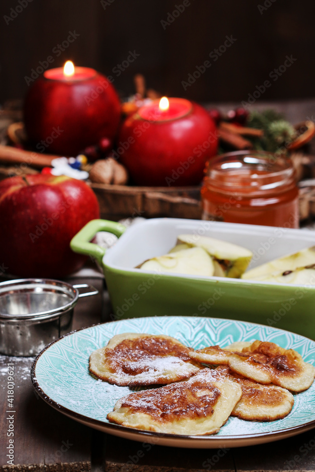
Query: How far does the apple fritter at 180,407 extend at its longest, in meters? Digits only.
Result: 0.076
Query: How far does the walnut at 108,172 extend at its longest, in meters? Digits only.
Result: 0.033
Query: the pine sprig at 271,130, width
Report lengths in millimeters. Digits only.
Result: 48
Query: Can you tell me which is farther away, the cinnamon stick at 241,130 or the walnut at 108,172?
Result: cinnamon stick
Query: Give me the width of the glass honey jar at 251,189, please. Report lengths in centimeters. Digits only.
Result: 7.7
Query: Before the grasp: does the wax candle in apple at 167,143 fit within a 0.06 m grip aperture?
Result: No
